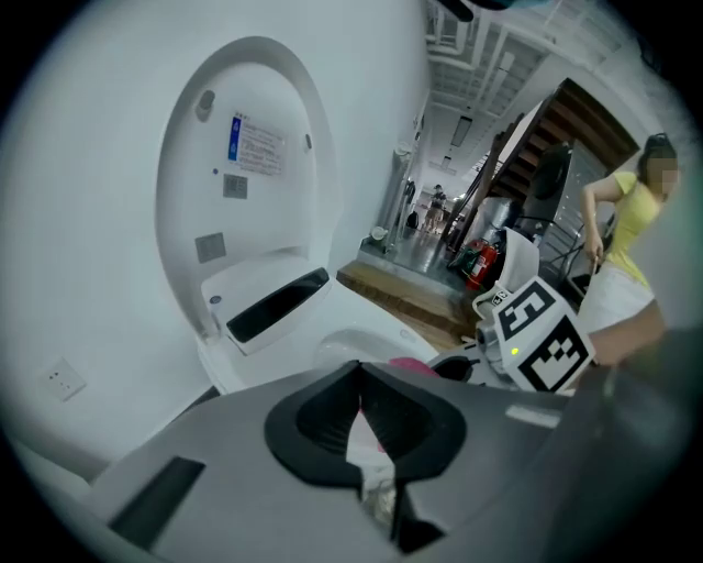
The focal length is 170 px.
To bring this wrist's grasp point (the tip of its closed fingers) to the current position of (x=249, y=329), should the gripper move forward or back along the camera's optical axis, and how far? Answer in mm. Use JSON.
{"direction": "forward", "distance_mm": 139}

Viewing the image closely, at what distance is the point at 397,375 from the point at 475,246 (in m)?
2.021

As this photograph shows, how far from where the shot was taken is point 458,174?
392.1 centimetres

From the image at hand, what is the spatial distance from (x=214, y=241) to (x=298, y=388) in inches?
11.12

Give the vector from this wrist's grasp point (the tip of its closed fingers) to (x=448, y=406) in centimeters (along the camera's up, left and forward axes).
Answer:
(0.4, -3.0, -5.9)

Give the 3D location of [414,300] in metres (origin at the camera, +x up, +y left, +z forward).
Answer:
(-0.151, -0.447, 1.162)

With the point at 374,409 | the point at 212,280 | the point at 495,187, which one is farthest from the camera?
the point at 495,187

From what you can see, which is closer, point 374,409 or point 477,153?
point 374,409

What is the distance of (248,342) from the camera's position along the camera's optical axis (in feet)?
0.786

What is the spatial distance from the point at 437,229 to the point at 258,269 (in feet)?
16.497

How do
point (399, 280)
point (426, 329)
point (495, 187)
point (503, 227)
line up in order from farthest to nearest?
point (495, 187)
point (503, 227)
point (399, 280)
point (426, 329)

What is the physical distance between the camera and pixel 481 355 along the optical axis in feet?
0.472

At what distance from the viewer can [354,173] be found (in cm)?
83.3

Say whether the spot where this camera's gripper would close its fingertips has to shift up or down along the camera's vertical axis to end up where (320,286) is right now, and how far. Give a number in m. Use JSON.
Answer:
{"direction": "up", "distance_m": 0.036}

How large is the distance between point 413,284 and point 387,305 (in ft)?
1.195

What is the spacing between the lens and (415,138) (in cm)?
110.2

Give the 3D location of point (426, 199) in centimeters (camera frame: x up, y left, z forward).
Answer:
(242.6, -220.8, 447.6)

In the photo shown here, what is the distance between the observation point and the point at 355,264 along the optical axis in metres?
1.441

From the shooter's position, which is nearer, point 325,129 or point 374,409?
point 374,409

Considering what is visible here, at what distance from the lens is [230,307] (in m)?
0.250

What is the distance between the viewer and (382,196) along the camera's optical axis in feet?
4.950

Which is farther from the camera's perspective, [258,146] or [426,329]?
[426,329]

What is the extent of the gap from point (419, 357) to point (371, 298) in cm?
81.9

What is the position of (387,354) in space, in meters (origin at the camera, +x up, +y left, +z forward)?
(-0.225, -0.102, 0.470)

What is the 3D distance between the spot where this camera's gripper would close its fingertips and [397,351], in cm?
37.7

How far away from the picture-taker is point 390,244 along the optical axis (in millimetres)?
1580

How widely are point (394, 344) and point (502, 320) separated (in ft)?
1.105
